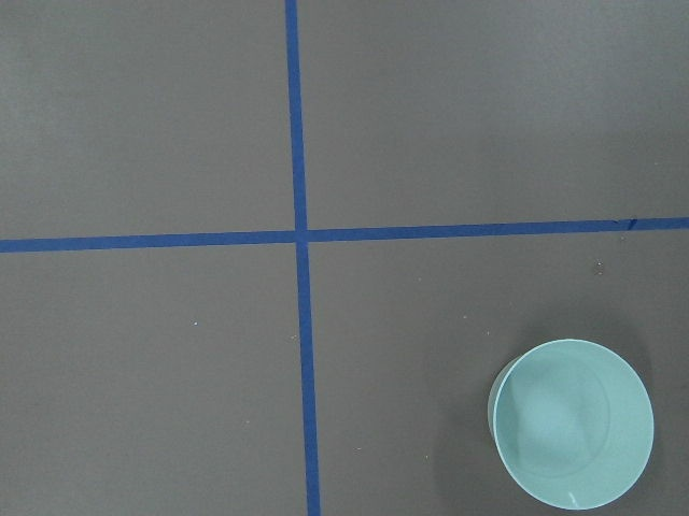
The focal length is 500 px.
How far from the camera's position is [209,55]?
16.75 inches

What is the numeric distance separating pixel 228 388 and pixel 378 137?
0.794 ft

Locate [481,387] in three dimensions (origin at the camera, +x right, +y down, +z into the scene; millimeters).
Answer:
(112, 104, 409)

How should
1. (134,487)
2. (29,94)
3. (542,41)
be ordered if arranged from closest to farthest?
(134,487)
(29,94)
(542,41)

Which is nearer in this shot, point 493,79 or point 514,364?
point 514,364

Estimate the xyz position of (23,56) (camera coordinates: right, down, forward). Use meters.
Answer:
(-0.269, -0.171, 0.416)

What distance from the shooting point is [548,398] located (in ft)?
1.344

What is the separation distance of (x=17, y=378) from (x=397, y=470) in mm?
307

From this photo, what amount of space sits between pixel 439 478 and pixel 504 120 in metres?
0.305

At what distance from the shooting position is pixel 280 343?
1.321ft

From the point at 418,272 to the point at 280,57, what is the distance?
21.9cm

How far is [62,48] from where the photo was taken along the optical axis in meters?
0.419

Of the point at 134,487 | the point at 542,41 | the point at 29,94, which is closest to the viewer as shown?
the point at 134,487

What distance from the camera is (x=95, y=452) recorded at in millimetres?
386

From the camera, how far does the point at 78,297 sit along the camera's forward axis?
0.398 m

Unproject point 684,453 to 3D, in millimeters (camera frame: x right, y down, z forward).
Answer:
(284, 162, 415)

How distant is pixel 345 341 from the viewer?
40.6 cm

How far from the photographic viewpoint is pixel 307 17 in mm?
434

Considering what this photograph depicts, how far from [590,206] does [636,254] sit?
2.23 inches

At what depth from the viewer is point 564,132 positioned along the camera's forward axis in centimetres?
43.7

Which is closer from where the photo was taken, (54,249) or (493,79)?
(54,249)

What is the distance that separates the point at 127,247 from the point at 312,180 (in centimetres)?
16.0
